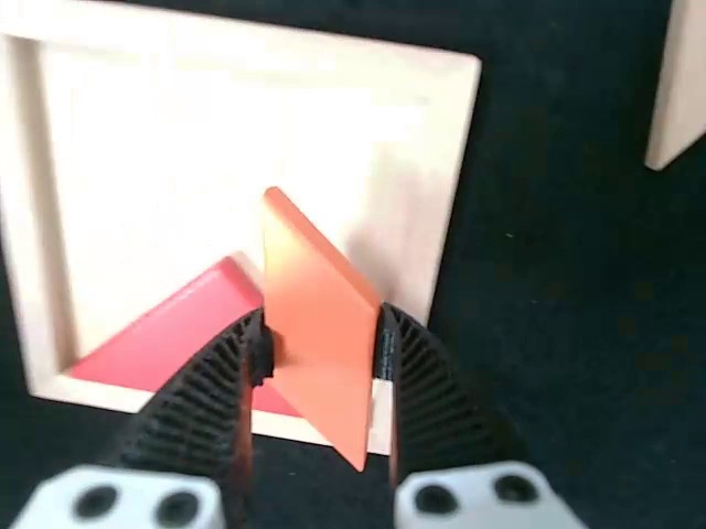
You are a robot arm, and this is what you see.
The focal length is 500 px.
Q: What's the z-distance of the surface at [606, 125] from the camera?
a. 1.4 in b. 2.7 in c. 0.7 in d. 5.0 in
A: d.
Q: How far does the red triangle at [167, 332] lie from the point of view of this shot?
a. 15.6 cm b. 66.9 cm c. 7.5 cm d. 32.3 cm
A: a.
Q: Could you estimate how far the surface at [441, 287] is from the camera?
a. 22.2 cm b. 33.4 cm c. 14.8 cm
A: c.
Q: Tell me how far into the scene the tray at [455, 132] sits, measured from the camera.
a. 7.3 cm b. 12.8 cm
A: b.
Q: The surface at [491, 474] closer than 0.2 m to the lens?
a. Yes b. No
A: a.
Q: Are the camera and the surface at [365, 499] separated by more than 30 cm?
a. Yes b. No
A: b.
